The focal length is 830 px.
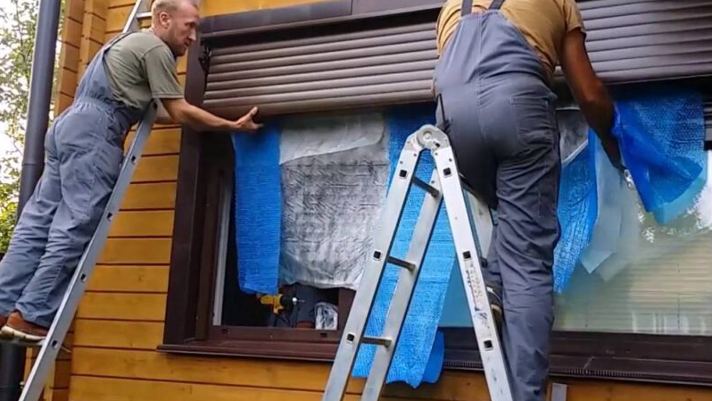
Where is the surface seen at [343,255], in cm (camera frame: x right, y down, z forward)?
(-4, 20, 295)

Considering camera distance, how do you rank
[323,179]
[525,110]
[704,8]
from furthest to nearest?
[323,179], [704,8], [525,110]

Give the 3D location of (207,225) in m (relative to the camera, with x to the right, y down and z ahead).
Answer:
(-0.57, 0.10, 3.20)

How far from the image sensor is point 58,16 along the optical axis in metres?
3.55

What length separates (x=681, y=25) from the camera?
2424 mm

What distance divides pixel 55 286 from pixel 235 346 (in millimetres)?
692

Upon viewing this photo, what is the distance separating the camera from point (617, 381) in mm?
2342

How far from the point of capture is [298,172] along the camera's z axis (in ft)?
10.2

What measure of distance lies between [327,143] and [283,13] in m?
0.52

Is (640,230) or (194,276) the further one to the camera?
(194,276)

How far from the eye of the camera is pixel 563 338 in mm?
2518

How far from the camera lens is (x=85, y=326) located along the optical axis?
3299 mm

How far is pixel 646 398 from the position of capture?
7.56ft

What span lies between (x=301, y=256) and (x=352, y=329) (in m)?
1.09

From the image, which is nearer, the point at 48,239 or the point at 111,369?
the point at 48,239

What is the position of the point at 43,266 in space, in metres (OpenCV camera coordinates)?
(-0.95, 0.20, 2.56)

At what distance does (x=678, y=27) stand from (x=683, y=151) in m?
0.36

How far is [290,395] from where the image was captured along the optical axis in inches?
111

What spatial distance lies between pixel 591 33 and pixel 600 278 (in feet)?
2.45

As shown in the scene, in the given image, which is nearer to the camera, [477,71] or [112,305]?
[477,71]

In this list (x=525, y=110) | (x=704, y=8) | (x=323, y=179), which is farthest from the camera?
(x=323, y=179)

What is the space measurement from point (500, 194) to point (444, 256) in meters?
0.66

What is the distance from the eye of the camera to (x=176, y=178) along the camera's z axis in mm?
3256
